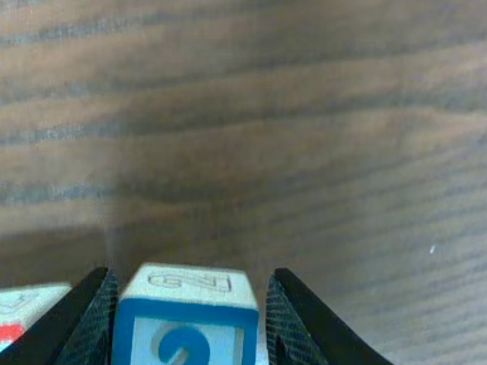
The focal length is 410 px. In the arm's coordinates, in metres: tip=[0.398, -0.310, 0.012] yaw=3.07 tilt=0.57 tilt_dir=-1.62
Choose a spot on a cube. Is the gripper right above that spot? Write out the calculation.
Cube: pixel (186, 316)
Where the gripper would land: (183, 290)
Gap right in the image ≈ 0.001 m
Gap up in the image ≈ -0.002 m
Image right, in the arm's axes = (cos(yaw), sin(yaw)) = (cos(3.07), sin(3.07)) = (-0.997, 0.072)
Image up, in the arm's axes = (-sin(yaw), cos(yaw)) = (-0.072, -0.997)
Move = gap right × image right + gap up × image up = 0.001 × (-0.997, 0.072) + (-0.002) × (-0.072, -0.997) = (-0.001, 0.002) m
Target = tip + move = (0.398, -0.310) + (-0.001, 0.002) = (0.397, -0.308) m
Distance to move = √((-0.001)² + 0.002²) = 0.002 m
Lined up (within 0.02 m)? 0.002 < 0.02, so yes
